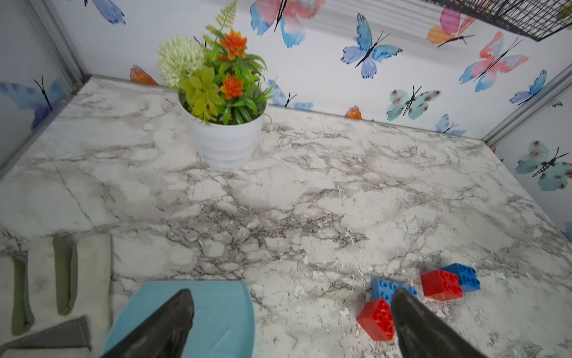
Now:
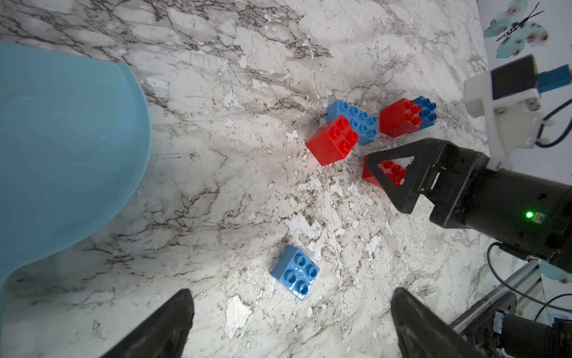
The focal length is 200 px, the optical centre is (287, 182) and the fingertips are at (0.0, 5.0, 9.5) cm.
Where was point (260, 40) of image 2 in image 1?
[316, 241]
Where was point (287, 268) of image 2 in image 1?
out of view
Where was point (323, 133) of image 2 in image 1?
[368, 316]
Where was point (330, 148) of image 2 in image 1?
[377, 329]
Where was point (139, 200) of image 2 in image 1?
out of view
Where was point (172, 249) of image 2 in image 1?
out of view
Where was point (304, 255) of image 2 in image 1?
out of view
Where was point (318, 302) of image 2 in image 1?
out of view
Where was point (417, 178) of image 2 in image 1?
out of view
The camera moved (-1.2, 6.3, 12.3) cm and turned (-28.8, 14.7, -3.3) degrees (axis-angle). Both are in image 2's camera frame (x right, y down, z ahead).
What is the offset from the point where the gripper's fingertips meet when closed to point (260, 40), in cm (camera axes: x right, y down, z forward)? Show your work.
Same point in image 1: (316, 241)
Lens distortion: small, but non-square pixels can throw off triangulation
Depth ≈ 21.8 cm
Right of the camera ≈ -3.0 cm
Down from the camera ≈ -14.5 cm
Offset = (right, down, depth) − fingertips = (-3.0, -14.5, 21.8) − (0.0, 5.0, 9.5) = (-3.0, -19.5, 12.3) cm
Between the fingers? no
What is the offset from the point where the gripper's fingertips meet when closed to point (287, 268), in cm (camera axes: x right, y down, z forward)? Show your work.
Same point in image 1: out of view, so can't triangulate
Depth ≈ 18.0 cm
Right of the camera ≈ 0.0 cm
Down from the camera ≈ 7.2 cm
Offset = (right, down, depth) − fingertips = (0.0, 7.2, 18.0) − (0.0, 5.0, 9.5) = (0.0, 2.2, 8.5) cm
Between the fingers? no
